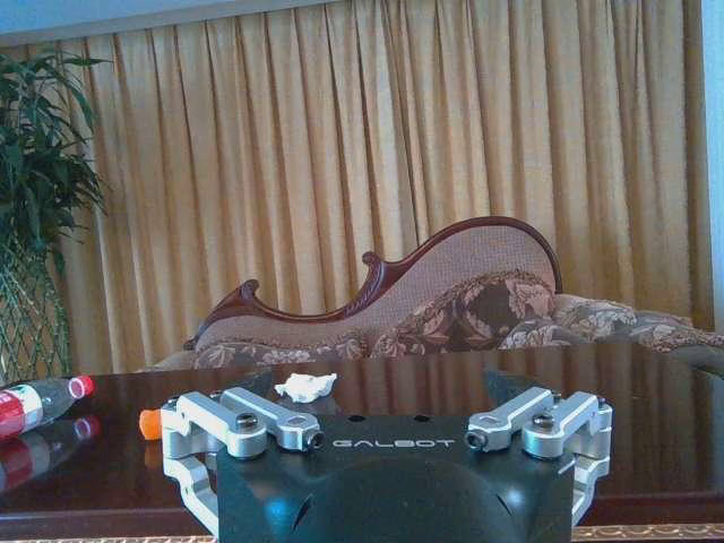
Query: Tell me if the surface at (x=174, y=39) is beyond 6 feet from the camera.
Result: Yep
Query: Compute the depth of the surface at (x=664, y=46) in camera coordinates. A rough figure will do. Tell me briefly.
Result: 8 feet from the camera.
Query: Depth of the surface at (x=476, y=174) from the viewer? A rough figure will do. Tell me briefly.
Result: 8 feet.
